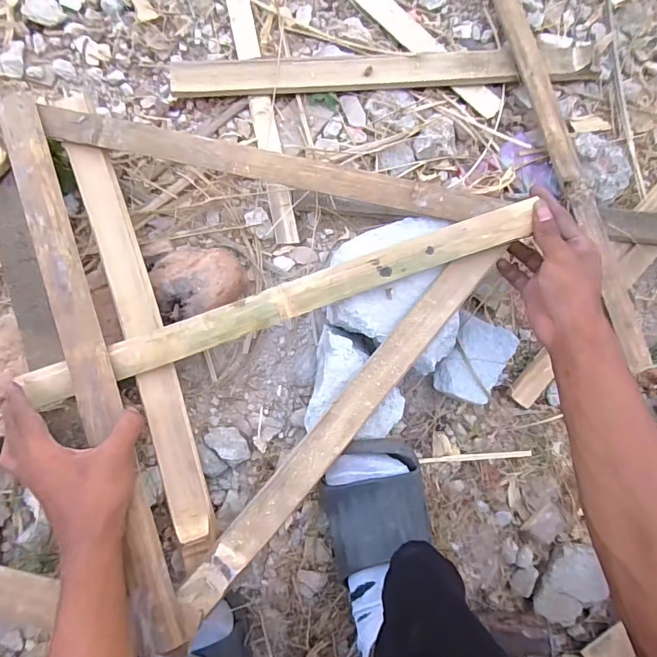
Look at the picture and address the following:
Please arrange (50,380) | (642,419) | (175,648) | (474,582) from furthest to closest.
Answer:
(474,582) > (50,380) > (175,648) > (642,419)

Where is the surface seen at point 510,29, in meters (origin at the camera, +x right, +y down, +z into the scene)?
(0.212, -0.349, 0.513)

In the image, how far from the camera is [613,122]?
1.778 feet

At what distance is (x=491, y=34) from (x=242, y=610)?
2.379ft

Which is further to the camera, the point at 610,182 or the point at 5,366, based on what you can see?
the point at 610,182

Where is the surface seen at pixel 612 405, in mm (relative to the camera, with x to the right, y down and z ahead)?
(216, 58, 334)

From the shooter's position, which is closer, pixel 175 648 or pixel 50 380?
pixel 175 648

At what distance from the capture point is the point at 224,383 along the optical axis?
1.603 feet

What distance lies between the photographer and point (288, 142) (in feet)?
1.71

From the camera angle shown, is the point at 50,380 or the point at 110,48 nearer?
the point at 50,380

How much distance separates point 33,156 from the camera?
41.2cm

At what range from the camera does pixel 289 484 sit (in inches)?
15.59

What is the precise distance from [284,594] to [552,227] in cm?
45.3

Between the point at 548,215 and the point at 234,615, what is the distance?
1.649 ft

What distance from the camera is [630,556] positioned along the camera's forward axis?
0.29 metres

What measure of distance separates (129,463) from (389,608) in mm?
242

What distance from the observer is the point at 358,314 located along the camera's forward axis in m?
0.43

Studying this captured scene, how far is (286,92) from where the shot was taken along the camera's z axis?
509 millimetres

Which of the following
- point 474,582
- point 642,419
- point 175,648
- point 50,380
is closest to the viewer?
point 642,419

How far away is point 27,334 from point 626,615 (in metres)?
0.53

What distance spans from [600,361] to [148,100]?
21.32 inches

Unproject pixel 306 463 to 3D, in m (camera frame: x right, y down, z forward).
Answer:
(-0.020, 0.123, 0.399)

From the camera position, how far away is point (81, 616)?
0.29 meters
